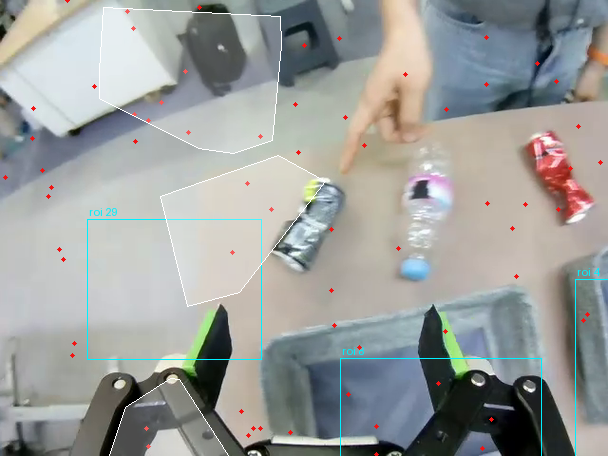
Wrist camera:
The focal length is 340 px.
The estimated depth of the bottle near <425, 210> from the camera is 38 cm.
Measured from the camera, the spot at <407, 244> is 38 cm away.
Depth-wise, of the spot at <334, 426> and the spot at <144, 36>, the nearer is the spot at <334, 426>.
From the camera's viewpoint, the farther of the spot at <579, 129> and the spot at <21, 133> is the spot at <21, 133>.
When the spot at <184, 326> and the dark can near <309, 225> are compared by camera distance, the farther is the spot at <184, 326>.
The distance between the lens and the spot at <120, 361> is 133 cm.
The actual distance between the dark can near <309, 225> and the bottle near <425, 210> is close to 14 cm.
